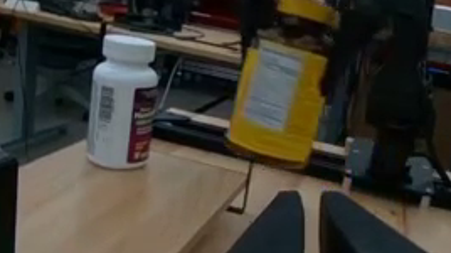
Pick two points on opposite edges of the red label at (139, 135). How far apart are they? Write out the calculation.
Actual size ≈ 8.0 cm
Edges: (135, 163), (146, 88)
Apparent size = √((146 − 135)² + (163 − 88)²) = 76 px
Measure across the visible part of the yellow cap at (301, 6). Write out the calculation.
Actual size ≈ 4.6 cm
Edges: (278, 0), (335, 16)
Apparent size = √((335 − 278)² + (16 − 0)²) = 59 px
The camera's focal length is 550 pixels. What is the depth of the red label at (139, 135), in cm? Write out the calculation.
Distance from the camera = focal length × actual size ÷ apparent size = 550 × 8.0 ÷ 76 = 57.9 cm
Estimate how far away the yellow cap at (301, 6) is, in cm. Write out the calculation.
Distance from the camera = focal length × actual size ÷ apparent size = 550 × 4.6 ÷ 59 = 42.9 cm
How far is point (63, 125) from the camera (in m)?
3.169
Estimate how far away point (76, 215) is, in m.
0.452
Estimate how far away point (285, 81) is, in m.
0.429
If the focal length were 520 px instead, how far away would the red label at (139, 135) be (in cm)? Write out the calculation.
Distance from the camera = focal length × actual size ÷ apparent size = 520 × 8.0 ÷ 76 = 54.7 cm
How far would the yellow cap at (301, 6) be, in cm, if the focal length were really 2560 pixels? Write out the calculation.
Distance from the camera = focal length × actual size ÷ apparent size = 2560 × 4.6 ÷ 59 = 199.6 cm
